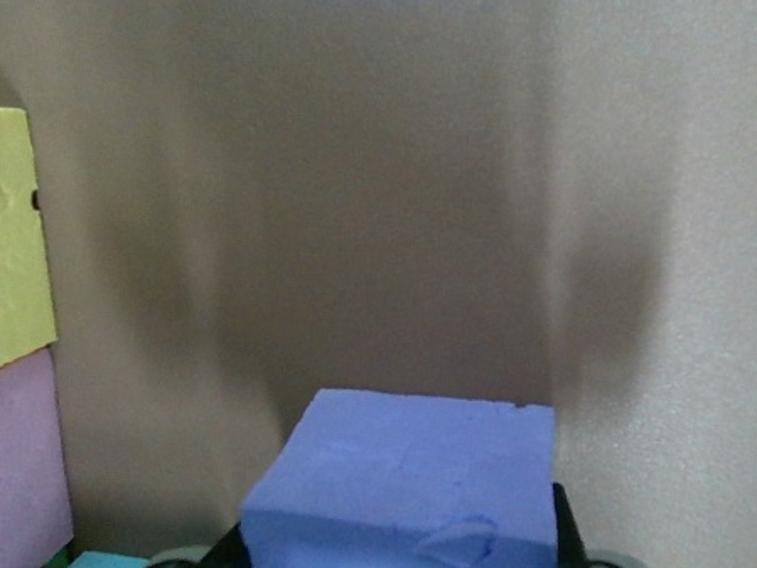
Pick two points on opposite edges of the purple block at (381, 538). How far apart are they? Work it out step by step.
Actual size ≈ 5.7 cm
Endpoints: (245, 538), (555, 538)
Size in the image = 555 − 245 = 310 px
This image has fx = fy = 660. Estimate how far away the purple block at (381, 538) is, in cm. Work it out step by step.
Distance from the camera = focal length × actual size / size in the image = 660 × 5.7 / 310 = 12.1 cm
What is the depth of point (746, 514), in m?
0.170
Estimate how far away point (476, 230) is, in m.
0.159
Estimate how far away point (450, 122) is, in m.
0.153
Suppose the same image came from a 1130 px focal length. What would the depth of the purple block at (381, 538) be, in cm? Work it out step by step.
Distance from the camera = focal length × actual size / size in the image = 1130 × 5.7 / 310 = 20.8 cm
